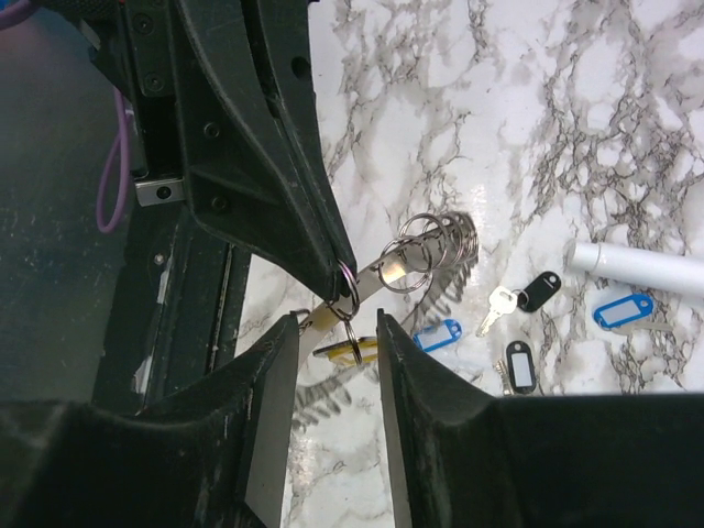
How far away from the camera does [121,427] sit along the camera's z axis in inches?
1.61

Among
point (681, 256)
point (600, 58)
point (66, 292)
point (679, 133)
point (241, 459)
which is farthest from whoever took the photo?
point (66, 292)

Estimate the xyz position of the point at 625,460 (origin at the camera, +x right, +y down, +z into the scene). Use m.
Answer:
(0.019, 0.014, 0.031)

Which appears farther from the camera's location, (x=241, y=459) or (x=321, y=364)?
(x=321, y=364)

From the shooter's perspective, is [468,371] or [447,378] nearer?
[447,378]

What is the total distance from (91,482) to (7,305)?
608 millimetres

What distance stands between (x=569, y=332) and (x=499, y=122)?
22.7 centimetres

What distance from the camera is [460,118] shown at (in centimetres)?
46.5

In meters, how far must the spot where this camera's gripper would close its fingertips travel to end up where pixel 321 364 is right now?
0.294

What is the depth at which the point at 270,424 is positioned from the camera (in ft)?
0.307

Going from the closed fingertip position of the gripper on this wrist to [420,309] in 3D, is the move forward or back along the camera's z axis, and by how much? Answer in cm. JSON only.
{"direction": "forward", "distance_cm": 27.8}

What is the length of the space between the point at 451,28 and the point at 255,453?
53.1 cm

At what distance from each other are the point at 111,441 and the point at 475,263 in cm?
41.4

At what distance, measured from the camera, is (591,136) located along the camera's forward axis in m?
0.437

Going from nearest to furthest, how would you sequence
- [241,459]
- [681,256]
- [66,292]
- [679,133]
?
[241,459] → [681,256] → [679,133] → [66,292]

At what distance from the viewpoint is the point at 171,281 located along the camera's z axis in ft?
1.565

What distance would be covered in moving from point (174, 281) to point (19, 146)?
304 millimetres

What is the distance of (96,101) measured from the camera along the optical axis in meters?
0.553

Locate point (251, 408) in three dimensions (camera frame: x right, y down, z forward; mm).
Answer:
(-19, 26, 80)

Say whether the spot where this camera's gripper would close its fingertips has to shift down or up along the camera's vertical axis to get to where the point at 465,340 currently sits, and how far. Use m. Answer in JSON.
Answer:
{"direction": "down", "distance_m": 0.051}

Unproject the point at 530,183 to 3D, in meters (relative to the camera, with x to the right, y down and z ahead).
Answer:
(0.179, -0.085, 0.437)

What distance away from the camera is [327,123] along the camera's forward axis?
49.1 cm

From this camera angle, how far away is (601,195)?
1.386 feet

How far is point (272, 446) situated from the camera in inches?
3.81

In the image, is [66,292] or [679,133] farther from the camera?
[66,292]

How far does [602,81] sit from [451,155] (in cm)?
17.5

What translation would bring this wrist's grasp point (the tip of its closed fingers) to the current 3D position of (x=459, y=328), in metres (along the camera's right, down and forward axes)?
(0.106, 0.040, 0.265)
